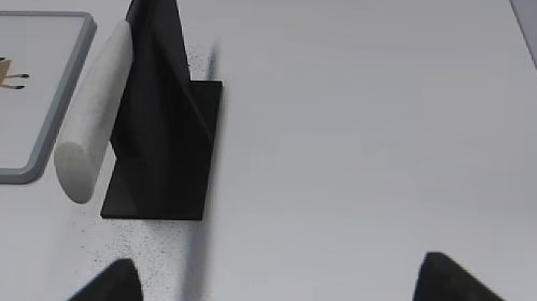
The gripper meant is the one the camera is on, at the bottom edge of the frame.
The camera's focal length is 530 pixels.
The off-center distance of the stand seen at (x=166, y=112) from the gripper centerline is 83 millimetres to the left.
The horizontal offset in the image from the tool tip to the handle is 93 millimetres to the left.
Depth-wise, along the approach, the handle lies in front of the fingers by 163 millimetres.
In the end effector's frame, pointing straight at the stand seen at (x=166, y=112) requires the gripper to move down.
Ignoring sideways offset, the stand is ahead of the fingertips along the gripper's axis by 298 millimetres.
